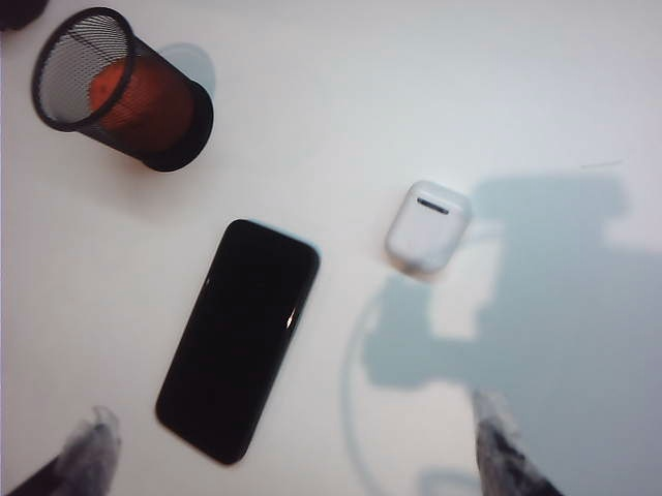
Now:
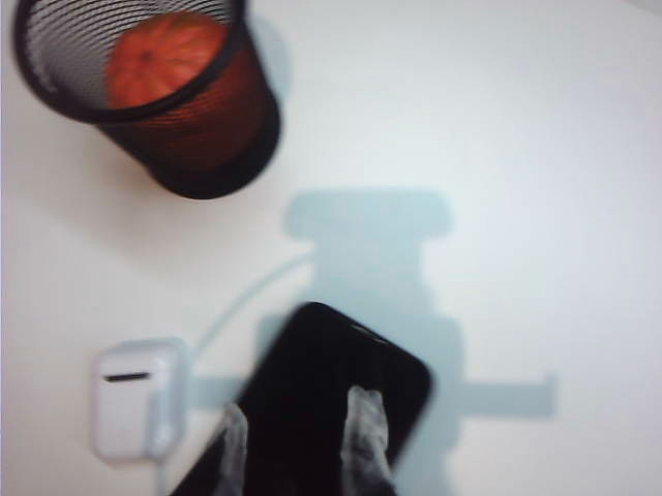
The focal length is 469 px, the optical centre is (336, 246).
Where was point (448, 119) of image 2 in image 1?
[315, 80]
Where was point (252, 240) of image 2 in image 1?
[205, 190]
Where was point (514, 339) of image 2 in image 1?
[369, 220]
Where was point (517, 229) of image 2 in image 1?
[365, 145]
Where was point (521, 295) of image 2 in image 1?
[372, 189]
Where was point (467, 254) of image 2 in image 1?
[334, 170]
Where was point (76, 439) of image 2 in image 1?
[124, 329]
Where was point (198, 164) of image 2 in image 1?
[157, 147]
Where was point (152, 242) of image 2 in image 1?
[150, 204]
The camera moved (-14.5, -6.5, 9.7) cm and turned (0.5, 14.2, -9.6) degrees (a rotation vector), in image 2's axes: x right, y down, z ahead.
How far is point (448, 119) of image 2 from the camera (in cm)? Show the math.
In image 1: (315, 80)
Lens distortion: small
With the camera's turn undone = (315, 80) rotated by (-0.5, -14.2, 9.6) degrees = (225, 68)
Shift in x = 225 − 448 = -223 px
Pixels from centre = 225 − 336 = -111 px
Depth = (focal length × move right − pixels from centre × move ahead) / shift = (469 × (-14.5) − (-111) × 9.7) / (-223) = (-6800.5 − (-1076.7)) / (-223) = -5723.8 / (-223) = 25.7 cm
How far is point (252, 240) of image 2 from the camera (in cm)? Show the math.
In image 1: (205, 190)
Lens distortion: small
With the camera's turn undone = (205, 190) rotated by (-0.5, -14.2, 9.6) degrees = (81, 155)
Shift in x = 81 − 252 = -171 px
Pixels from centre = 81 − 336 = -255 px
Depth = (focal length × move right − pixels from centre × move ahead) / shift = (469 × (-14.5) − (-255) × 9.7) / (-171) = (-6800.5 − (-2473.5)) / (-171) = -4327 / (-171) = 25.3 cm
